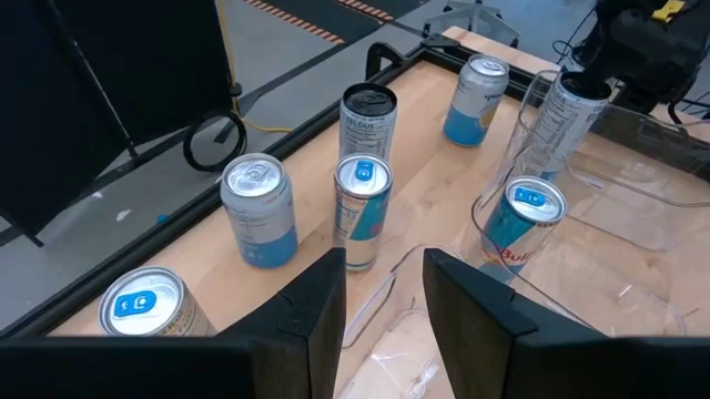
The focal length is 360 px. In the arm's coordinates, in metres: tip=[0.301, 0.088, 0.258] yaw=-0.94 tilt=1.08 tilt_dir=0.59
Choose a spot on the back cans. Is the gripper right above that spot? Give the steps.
Back cans: pixel (363, 211)
Spot straight below the gripper: below the image
Offset right in the image ≈ 0.005 m
Offset up in the image ≈ 0.149 m
Image right, in the arm's axes = (cos(yaw), sin(yaw)) = (cos(-0.94), sin(-0.94)) = (0.590, -0.808)
Image up, in the arm's axes = (-sin(yaw), cos(yaw)) = (0.808, 0.590)
Move = offset right * image right + offset up * image up = 0.005 * (0.590, -0.808) + 0.149 * (0.808, 0.590) = (0.123, 0.084) m
New position = tip + move = (0.301, 0.088) + (0.123, 0.084) = (0.424, 0.172) m
Length of the move = sqrt(0.123^2 + 0.084^2) = 0.149 m
Lined up (within 0.02 m)? 0.149 >= 0.02, so no
